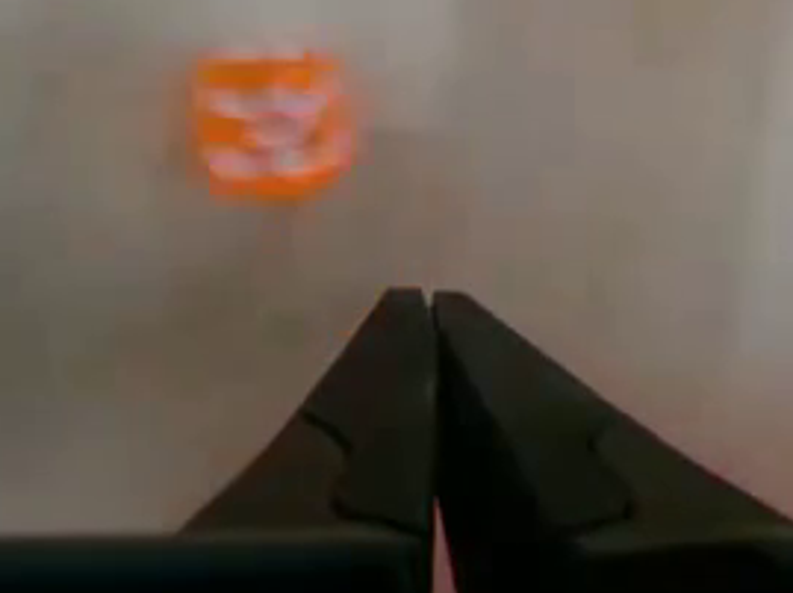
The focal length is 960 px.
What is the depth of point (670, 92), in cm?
12.7
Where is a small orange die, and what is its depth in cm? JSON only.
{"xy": [266, 128], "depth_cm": 10.9}
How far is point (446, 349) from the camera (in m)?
0.09
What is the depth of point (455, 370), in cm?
8.6
